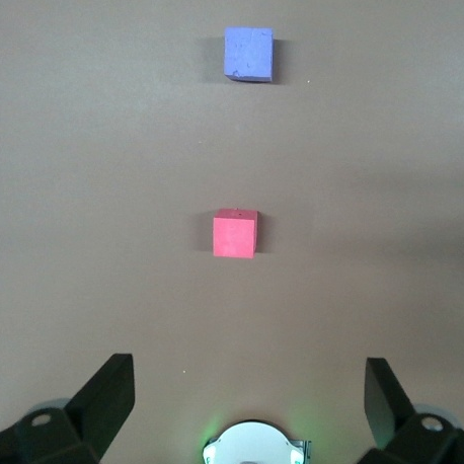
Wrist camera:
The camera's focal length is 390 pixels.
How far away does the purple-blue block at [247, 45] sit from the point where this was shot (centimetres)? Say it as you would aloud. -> fifty centimetres
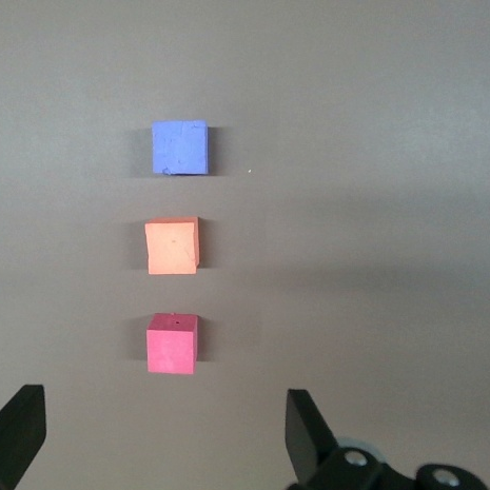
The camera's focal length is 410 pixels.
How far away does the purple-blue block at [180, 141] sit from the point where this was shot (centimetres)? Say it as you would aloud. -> forty-seven centimetres
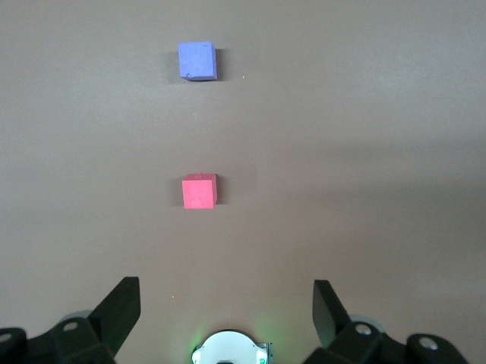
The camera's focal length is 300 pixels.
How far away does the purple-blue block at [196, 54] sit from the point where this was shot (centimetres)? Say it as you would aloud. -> fifty-three centimetres
